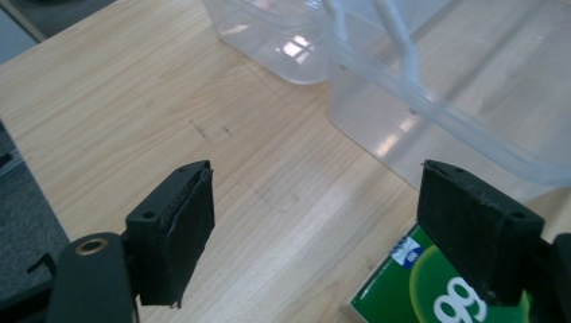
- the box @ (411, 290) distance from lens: 0.144 meters
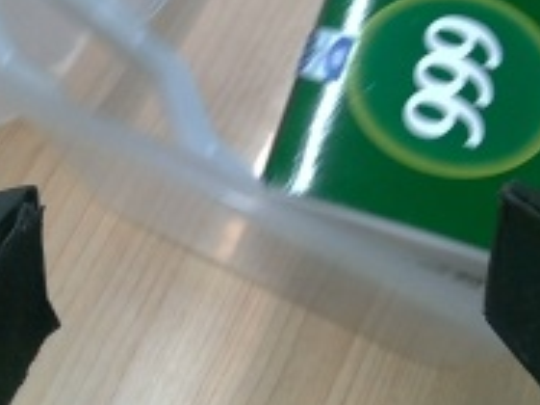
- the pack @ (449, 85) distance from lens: 0.182 meters
